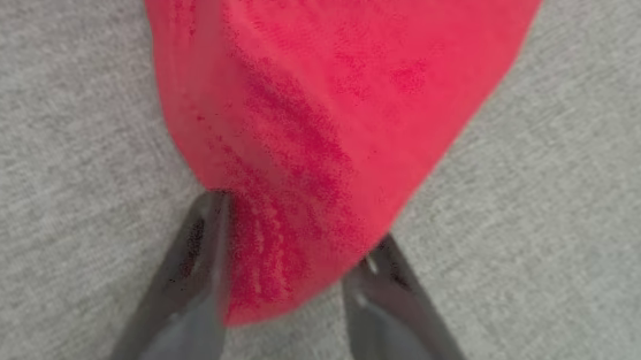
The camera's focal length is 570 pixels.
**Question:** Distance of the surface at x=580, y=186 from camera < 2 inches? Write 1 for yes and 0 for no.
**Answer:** 0

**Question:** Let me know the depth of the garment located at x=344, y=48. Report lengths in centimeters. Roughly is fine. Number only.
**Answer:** 8

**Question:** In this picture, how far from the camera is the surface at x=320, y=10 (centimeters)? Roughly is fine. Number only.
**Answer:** 8

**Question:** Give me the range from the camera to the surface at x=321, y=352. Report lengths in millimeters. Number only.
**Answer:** 107

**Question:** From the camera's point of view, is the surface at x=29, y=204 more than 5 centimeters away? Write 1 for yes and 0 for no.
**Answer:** 1

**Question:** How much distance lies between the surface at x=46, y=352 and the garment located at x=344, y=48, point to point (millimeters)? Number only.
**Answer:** 67

